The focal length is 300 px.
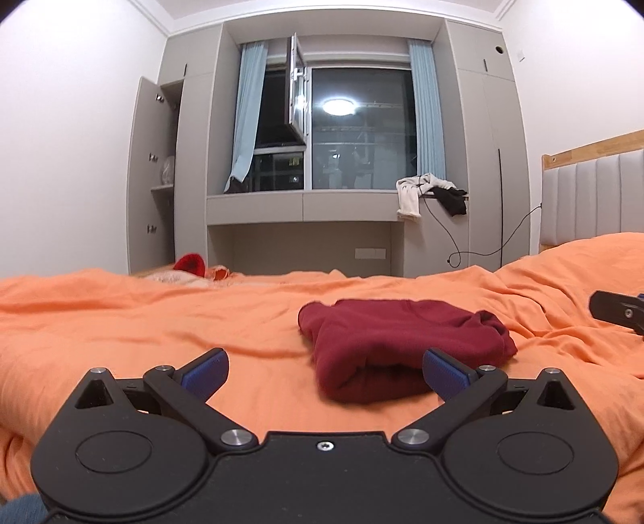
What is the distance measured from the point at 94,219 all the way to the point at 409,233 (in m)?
2.107

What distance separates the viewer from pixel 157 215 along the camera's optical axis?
7.073ft

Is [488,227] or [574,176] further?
[488,227]

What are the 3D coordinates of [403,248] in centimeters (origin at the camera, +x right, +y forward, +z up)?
(49.9, 202.6, 21.9)

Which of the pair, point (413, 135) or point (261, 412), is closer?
point (261, 412)

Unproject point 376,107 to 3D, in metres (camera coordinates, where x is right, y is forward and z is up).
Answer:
(0.469, 2.661, 1.750)

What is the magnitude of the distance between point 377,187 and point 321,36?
164.7 cm

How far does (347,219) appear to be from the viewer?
1.971 meters

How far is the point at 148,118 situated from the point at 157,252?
112.3 cm

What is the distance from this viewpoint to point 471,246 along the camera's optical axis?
76.89 inches

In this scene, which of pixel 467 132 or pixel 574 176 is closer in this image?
pixel 574 176

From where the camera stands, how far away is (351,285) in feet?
2.507

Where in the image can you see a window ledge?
(302, 202)

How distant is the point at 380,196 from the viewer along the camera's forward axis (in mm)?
1934

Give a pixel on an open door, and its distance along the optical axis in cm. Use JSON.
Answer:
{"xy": [151, 173], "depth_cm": 201.4}

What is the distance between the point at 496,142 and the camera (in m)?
1.866

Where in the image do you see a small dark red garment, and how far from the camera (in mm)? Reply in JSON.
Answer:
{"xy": [387, 343], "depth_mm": 233}

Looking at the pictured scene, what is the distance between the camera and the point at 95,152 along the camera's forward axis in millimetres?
1382

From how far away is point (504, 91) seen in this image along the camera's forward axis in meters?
1.802

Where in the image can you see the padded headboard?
[592, 198]

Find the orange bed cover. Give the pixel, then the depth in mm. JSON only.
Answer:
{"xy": [121, 323], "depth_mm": 411}

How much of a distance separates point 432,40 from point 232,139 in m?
2.155
